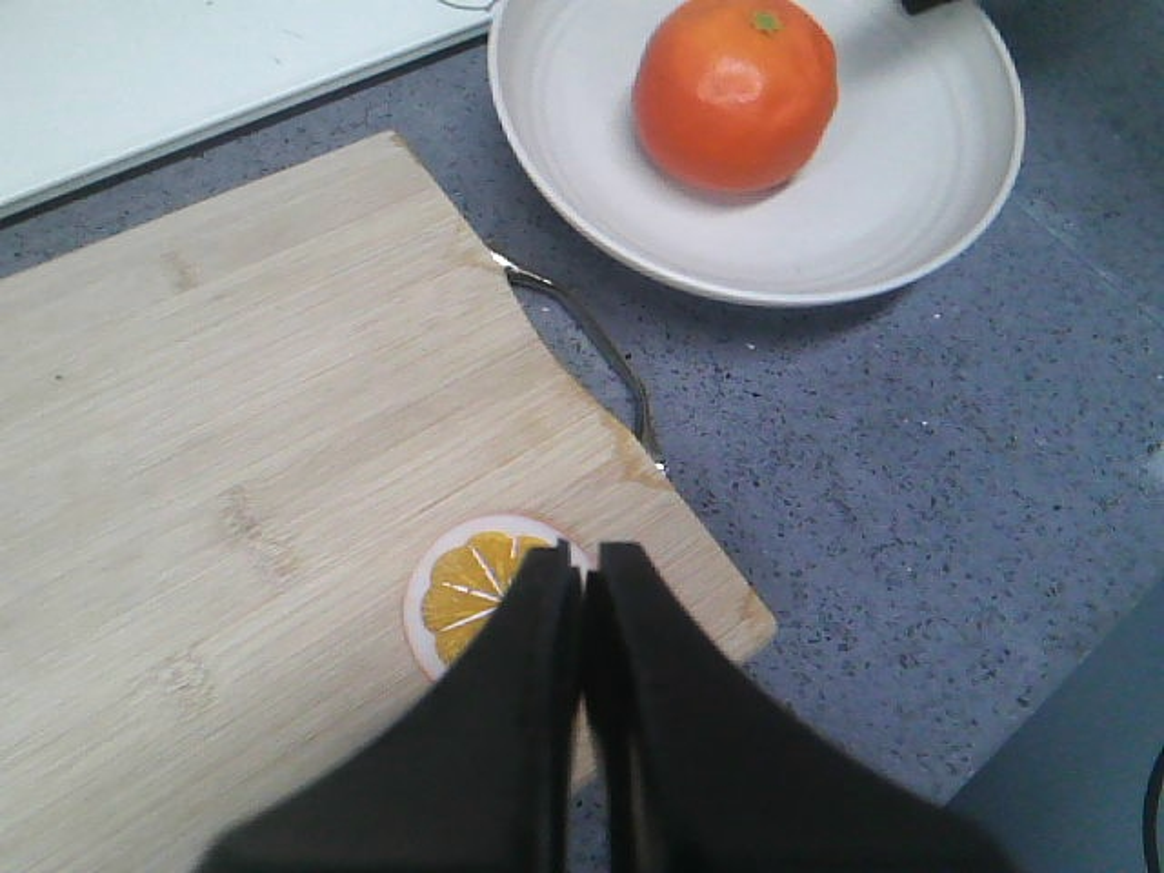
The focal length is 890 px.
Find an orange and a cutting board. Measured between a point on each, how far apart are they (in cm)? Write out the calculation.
Orange: at (737, 73), depth ~ 31.2 cm
Cutting board: at (264, 390), depth ~ 29.1 cm
Offset in the image plane ~ 19.2 cm
Depth offset = 31.2 - 29.1 = 2.1 cm
Total distance = sqrt(offset in the image plane**2 + depth offset**2) = sqrt(19.2**2 + 2.1**2) = 19.3 cm
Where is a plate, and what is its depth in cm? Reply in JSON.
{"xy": [912, 171], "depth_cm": 36.6}
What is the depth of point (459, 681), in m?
0.085
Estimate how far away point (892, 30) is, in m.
0.394
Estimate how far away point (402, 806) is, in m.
0.063
